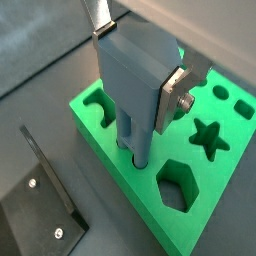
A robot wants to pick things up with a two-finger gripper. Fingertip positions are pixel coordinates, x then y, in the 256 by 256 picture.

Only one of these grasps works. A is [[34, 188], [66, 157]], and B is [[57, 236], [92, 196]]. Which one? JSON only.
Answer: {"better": "A", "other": "off_balance"}

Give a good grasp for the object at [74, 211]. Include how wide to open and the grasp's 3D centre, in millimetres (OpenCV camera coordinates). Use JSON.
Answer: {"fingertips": [[47, 192], [66, 172]], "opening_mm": 30, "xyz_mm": [-95, 57, 218]}

